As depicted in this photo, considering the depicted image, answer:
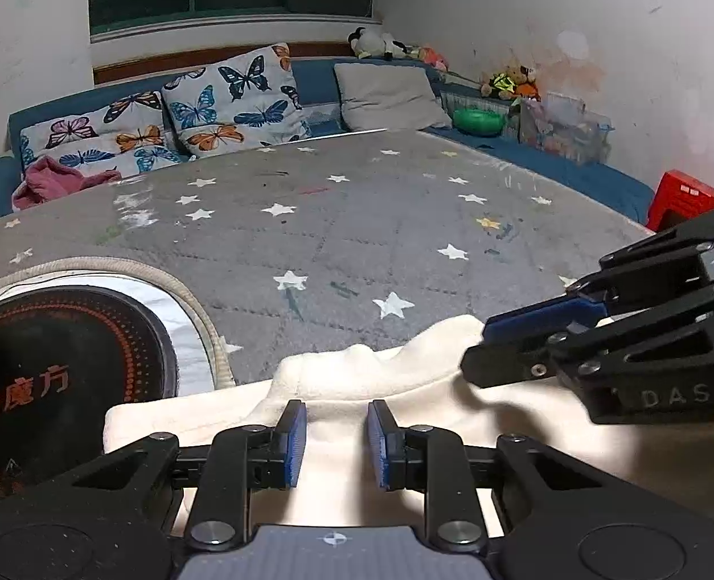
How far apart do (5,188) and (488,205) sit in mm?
1395

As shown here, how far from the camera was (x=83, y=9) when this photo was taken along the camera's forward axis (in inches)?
48.62

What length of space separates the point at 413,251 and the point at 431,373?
155 mm

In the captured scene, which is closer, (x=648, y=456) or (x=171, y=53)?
(x=648, y=456)

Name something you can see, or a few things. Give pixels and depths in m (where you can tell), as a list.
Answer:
- star-patterned counter (335,227): 0.347 m
- round black hotplate (16,392): 0.179 m
- cream garment (392,392)

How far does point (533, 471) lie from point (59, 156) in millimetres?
1718

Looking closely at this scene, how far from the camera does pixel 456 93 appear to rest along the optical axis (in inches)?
88.61

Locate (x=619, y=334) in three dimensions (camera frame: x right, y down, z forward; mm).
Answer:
(81, 13, 112)

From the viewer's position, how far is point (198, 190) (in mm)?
414

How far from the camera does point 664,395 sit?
0.091 meters

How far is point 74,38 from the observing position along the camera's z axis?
127.8 cm

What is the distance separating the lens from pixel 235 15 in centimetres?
221.0

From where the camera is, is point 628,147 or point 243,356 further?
point 628,147

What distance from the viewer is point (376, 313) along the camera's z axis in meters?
0.250

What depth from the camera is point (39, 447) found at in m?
0.153

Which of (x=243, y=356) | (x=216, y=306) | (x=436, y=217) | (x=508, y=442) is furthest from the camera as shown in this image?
(x=436, y=217)

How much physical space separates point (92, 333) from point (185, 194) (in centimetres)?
22.0

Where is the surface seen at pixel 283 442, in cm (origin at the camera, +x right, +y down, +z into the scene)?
(-1.9, 4.1, 10.7)
